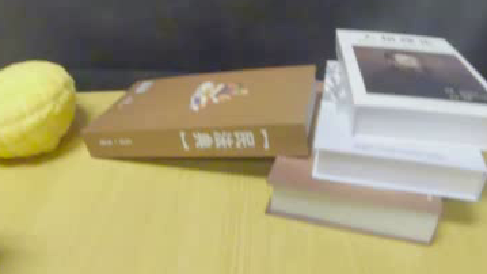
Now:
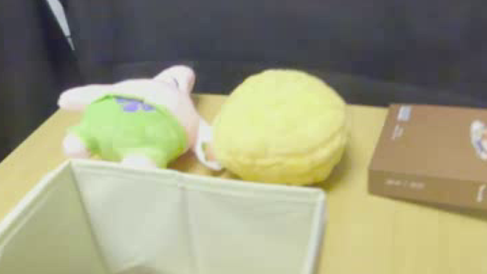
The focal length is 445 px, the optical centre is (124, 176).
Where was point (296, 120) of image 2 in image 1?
[9, 94]
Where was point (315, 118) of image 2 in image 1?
[26, 92]
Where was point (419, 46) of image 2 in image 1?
[197, 33]
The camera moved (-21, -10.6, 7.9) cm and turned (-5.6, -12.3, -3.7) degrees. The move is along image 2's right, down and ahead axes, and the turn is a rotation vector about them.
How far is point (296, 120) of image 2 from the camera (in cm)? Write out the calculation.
Match in image 1: (9, 94)
Lens distortion: too large to triangulate
Depth by eye ~ 47.4 cm
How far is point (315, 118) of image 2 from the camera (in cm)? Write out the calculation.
Match in image 1: (26, 92)
Lens distortion: too large to triangulate
Depth by eye ~ 47.1 cm
